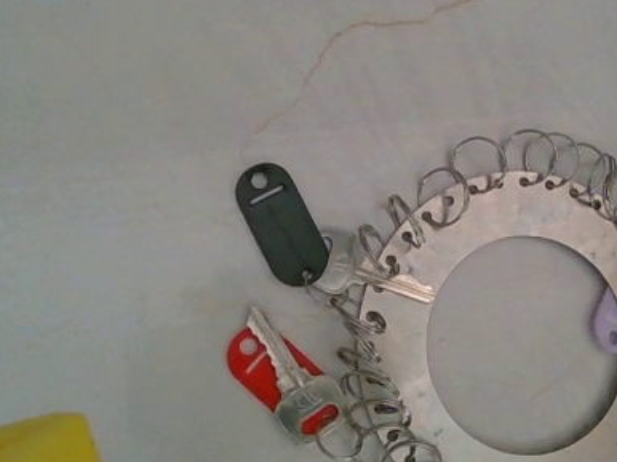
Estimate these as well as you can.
### As the camera sees it, are both 'the gripper isn't left of the red tag at (250, 366)' and 'the red tag at (250, 366) isn't right of the gripper' true?
Yes.

### To grab the red tag at (250, 366), should the operator jog the gripper to the left or right, as seen in the camera image?
Left.

